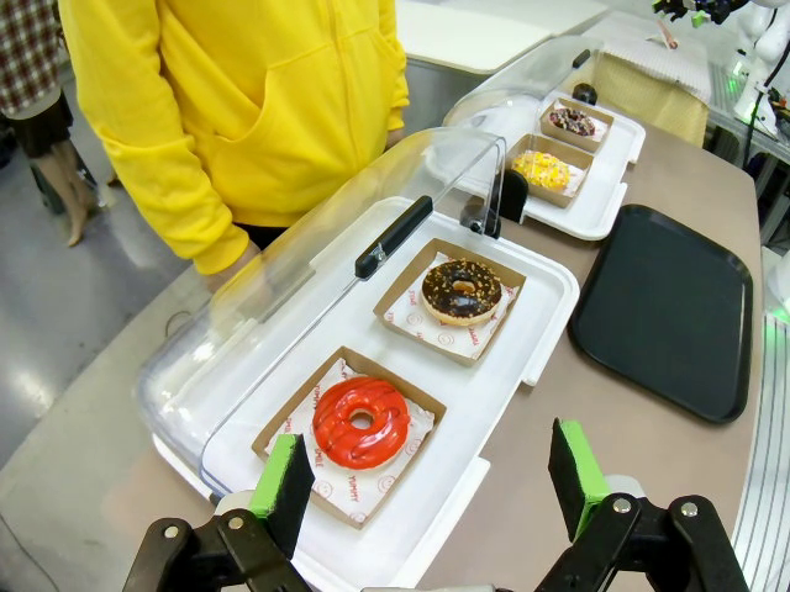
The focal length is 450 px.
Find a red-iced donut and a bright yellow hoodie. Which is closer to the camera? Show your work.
Red-iced donut: at (354, 447), depth: about 38.4 cm
Bright yellow hoodie: at (237, 110), depth: about 47.5 cm
Comparison: 38.4 < 47.5
Closer: red-iced donut
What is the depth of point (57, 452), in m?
1.25
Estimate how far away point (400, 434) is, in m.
0.40
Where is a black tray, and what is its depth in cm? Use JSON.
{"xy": [662, 315], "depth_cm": 52.8}
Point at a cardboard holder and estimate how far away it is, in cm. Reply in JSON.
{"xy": [511, 278], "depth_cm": 53.9}
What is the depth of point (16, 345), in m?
1.59
